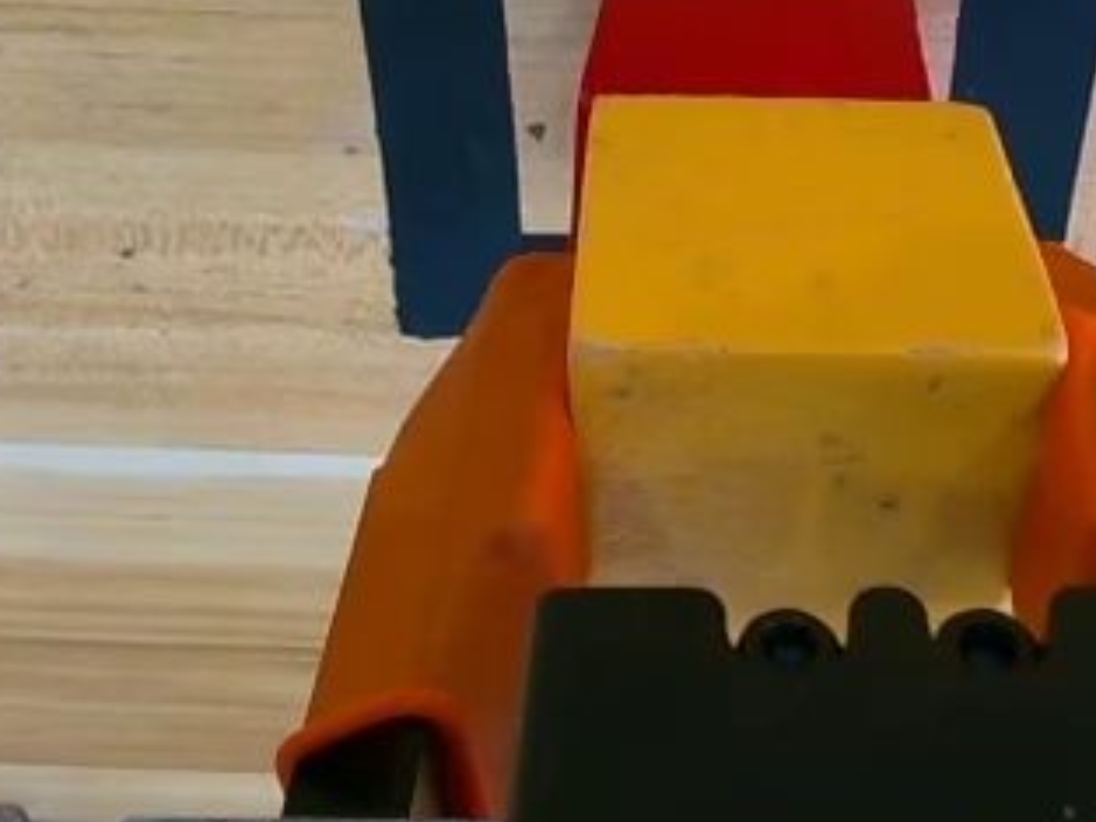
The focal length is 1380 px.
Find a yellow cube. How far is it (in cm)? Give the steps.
Location: (814, 341)
Opposite edges: (572, 362), (1062, 362)
Apparent size = 1062 - 572 = 490 px
True size ≈ 4.0 cm
Distance from the camera = focal length × true size / apparent size = 1380 × 4.0 / 490 = 11.3 cm
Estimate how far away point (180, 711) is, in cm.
27.5
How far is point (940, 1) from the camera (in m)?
0.19
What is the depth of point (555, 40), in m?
0.19
